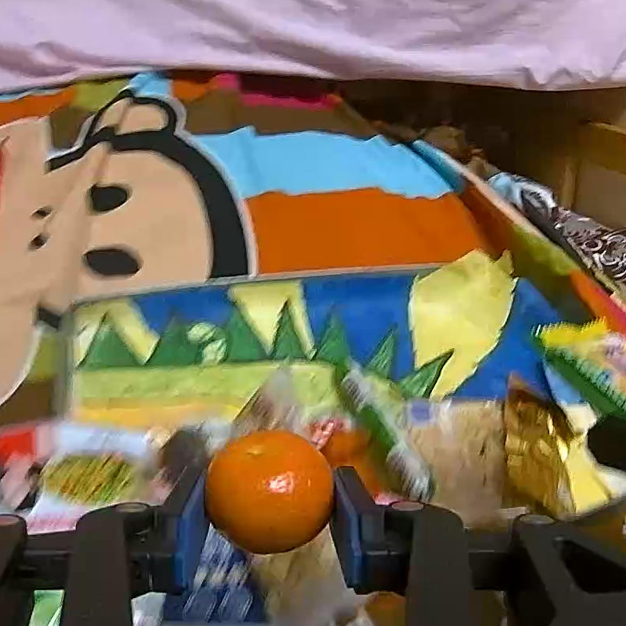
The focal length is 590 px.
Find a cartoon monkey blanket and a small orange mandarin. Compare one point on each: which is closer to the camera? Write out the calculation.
Cartoon monkey blanket: pixel (104, 217), depth ≈ 47.3 cm
Small orange mandarin: pixel (268, 489), depth ≈ 13.2 cm
Compare the depths: 13.2 < 47.3
Closer: small orange mandarin
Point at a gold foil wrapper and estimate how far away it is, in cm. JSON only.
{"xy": [543, 449], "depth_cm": 32.2}
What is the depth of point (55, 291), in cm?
41.8
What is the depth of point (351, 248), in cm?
49.5
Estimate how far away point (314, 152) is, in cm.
55.3
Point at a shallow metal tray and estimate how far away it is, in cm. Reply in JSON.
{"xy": [184, 306], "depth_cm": 42.9}
